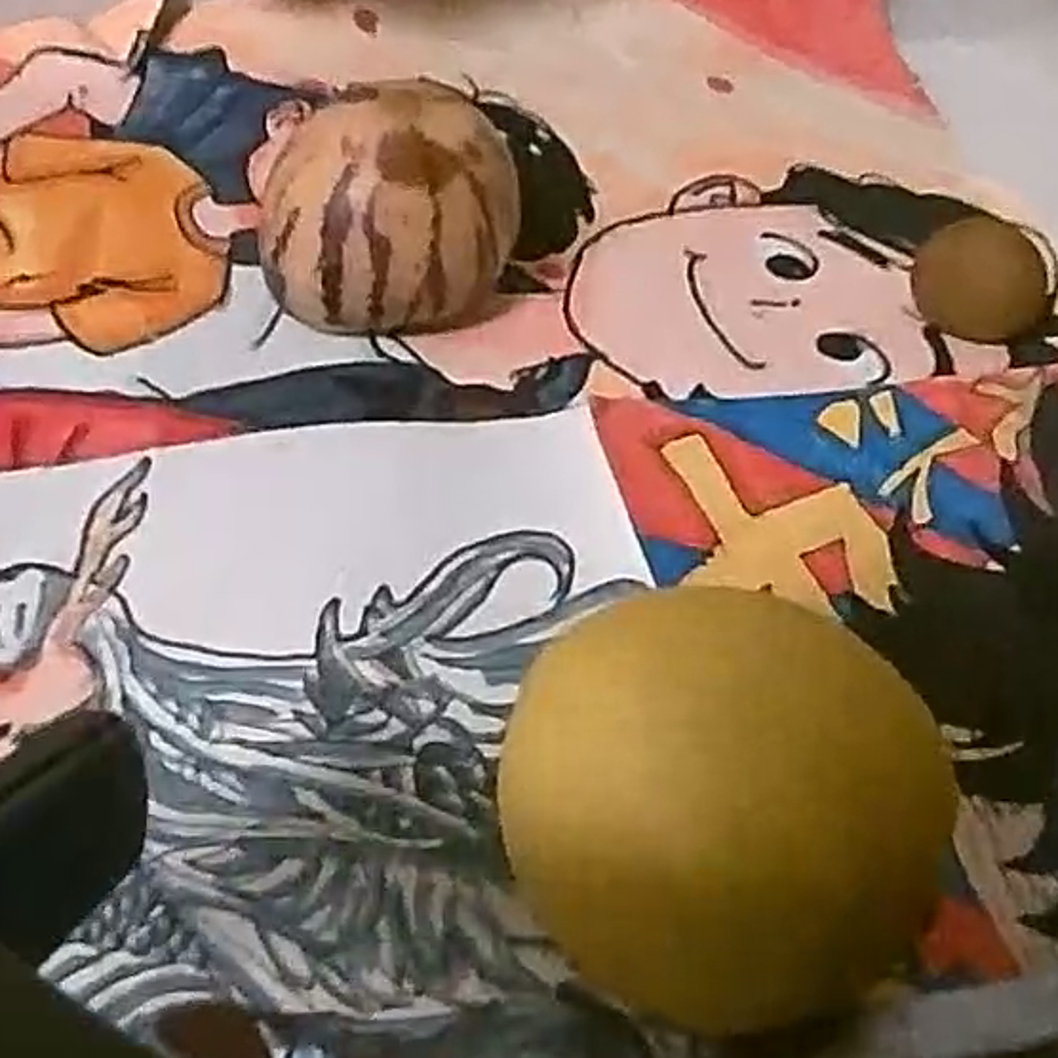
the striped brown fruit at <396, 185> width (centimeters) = 5
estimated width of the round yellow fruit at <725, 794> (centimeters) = 6
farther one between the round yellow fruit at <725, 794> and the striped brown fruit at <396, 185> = striped brown fruit
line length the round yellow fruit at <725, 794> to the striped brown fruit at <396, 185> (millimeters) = 141
